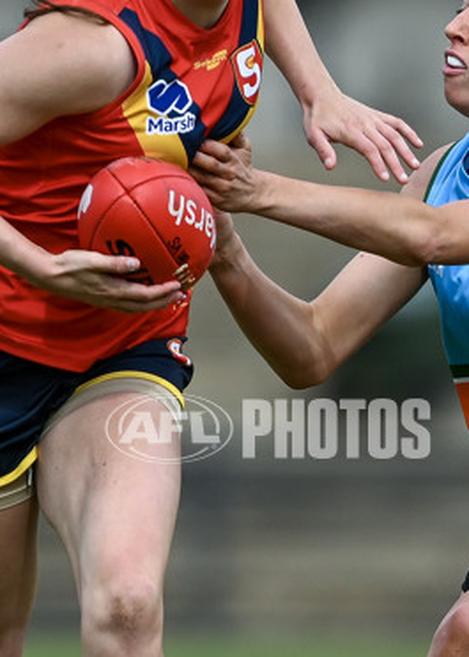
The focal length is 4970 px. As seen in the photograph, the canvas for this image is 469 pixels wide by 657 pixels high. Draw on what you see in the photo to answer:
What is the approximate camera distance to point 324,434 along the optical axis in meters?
30.6

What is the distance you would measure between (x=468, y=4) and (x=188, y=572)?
84.9ft

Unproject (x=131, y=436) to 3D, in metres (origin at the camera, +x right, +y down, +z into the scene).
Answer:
(-0.21, 0.22, 10.19)

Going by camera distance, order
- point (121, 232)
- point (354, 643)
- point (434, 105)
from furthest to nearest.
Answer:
point (434, 105) > point (354, 643) > point (121, 232)

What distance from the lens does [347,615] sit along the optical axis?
3683cm

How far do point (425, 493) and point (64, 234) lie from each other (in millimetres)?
26264

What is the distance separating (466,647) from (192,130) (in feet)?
4.47

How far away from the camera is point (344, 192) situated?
997cm

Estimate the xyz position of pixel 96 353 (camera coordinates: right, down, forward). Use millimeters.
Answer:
(-289, 52, 10418)

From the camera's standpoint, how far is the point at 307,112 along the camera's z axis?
11.3m

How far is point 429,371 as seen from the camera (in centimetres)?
4055

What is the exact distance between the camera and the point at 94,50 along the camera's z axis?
991cm

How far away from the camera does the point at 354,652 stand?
112ft

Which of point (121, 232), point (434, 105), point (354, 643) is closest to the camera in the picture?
point (121, 232)

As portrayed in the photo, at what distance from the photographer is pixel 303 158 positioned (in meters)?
51.0

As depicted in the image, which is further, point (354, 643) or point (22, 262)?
point (354, 643)

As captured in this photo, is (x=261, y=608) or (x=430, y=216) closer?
(x=430, y=216)

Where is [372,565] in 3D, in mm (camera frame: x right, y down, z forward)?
(1022, 1756, 36747)

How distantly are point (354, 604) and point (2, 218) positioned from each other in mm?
26902

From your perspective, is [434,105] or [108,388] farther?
[434,105]

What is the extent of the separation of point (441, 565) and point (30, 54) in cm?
2670

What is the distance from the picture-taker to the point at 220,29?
1051 cm

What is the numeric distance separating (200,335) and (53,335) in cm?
3635
